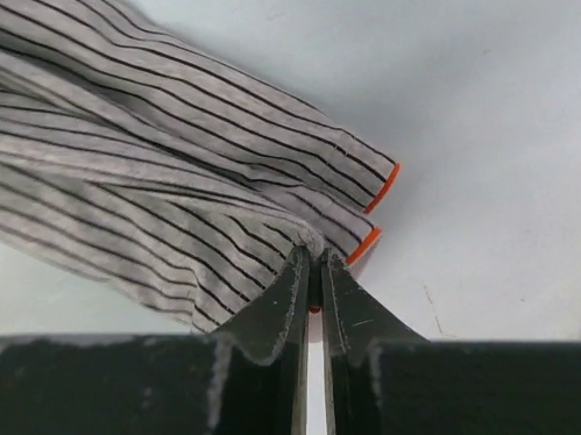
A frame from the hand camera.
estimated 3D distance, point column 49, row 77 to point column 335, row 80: 100 mm.
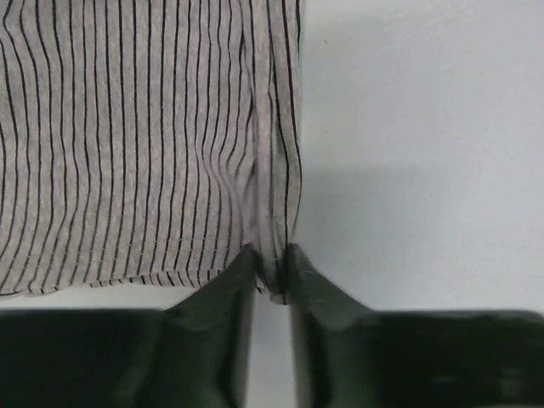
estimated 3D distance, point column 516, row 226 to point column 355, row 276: 65 mm.
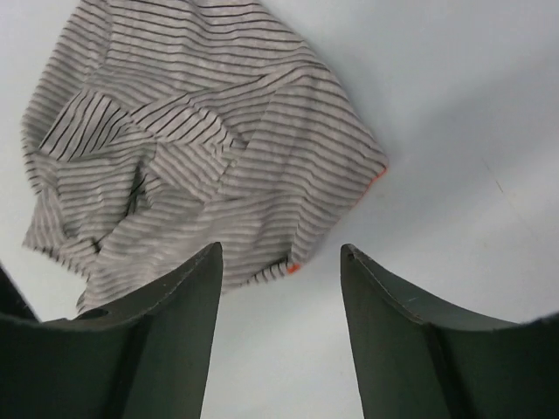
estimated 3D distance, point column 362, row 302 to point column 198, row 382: 58 mm.
